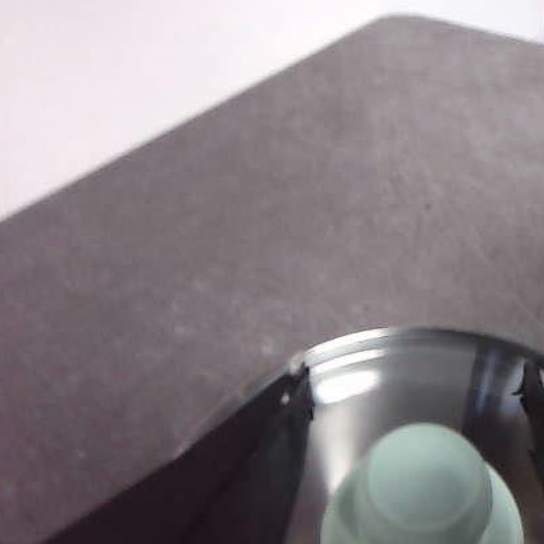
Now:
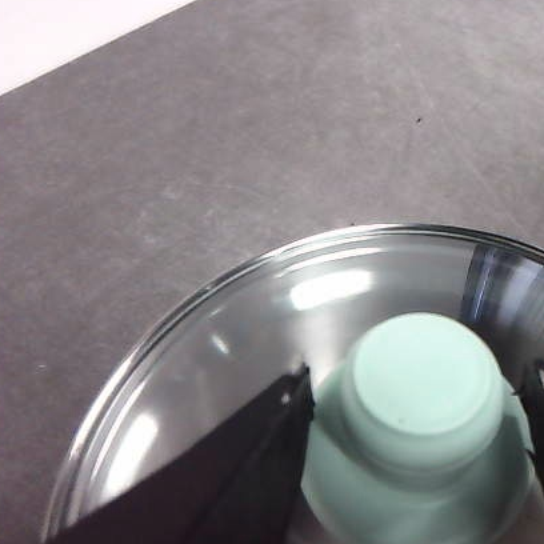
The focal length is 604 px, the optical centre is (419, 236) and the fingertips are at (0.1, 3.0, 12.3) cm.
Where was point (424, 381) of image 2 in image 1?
[427, 490]
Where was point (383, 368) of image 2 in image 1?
[391, 477]
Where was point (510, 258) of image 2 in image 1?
[509, 357]
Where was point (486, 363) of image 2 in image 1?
[477, 472]
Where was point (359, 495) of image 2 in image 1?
out of view
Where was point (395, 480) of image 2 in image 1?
out of view
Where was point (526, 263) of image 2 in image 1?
[523, 362]
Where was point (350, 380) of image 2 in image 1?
[363, 487]
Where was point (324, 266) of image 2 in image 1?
[343, 370]
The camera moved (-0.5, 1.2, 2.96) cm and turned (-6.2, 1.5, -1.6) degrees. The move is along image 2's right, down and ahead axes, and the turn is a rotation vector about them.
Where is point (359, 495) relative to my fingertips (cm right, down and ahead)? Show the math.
Same point in image 1: out of view, so can't triangulate
Estimated depth ≈ 10.9 cm
Right of the camera = (x - centre x) · depth / focal length = (359 - 419) · 10.9 / 604 = -1.1 cm
Down from the camera = (y - centre y) · depth / focal length = (495 - 236) · 10.9 / 604 = 4.7 cm
From the fingertips = (right, down, depth) - fingertips = (-1.1, 4.7, 10.9) - (0.1, 3.0, 12.3) = (-1.2, 1.7, -1.4) cm
Would closing now pinch that exact spot? maybe
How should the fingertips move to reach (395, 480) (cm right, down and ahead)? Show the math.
Same point in image 1: out of view, so can't triangulate
Estimated depth ≈ 10.4 cm
Right of the camera = (x - centre x) · depth / focal length = (395 - 419) · 10.4 / 604 = -0.4 cm
Down from the camera = (y - centre y) · depth / focal length = (480 - 236) · 10.4 / 604 = 4.2 cm
From the fingertips = (right, down, depth) - fingertips = (-0.4, 4.2, 10.4) - (0.1, 3.0, 12.3) = (-0.5, 1.2, -1.9) cm
Would closing now pinch that exact spot? yes
